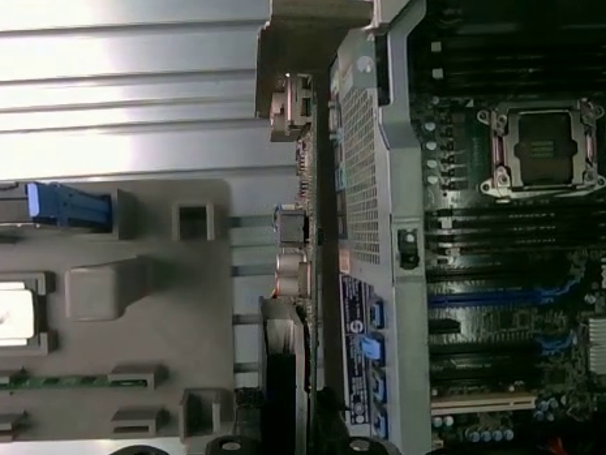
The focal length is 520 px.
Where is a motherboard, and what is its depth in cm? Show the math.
Location: (549, 133)
Opposite edges: (546, 34), (546, 428)
Size in the image = 428 - 34 = 394 px
True size ≈ 31.0 cm
Depth = focal length · true size / size in the image = 520 · 31.0 / 394 = 40.9 cm
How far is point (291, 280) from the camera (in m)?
0.152
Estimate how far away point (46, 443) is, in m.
0.419
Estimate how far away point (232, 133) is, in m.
0.418
